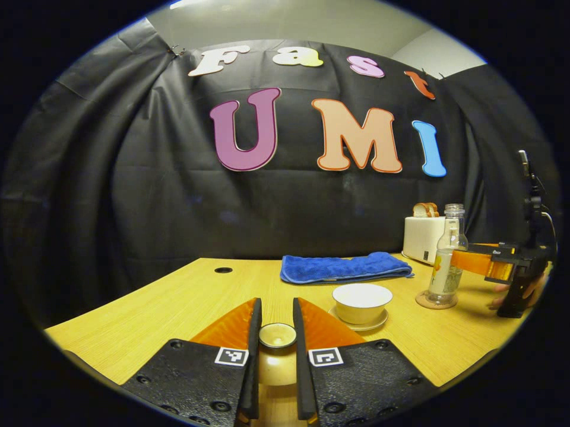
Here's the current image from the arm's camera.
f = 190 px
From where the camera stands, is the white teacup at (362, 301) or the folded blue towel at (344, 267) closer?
the white teacup
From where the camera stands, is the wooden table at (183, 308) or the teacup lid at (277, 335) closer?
the teacup lid
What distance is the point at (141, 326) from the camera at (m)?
0.165 metres
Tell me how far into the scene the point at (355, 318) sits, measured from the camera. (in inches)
8.0 inches
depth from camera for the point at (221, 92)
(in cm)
57.8 centimetres
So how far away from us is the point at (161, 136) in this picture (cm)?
53.8 centimetres
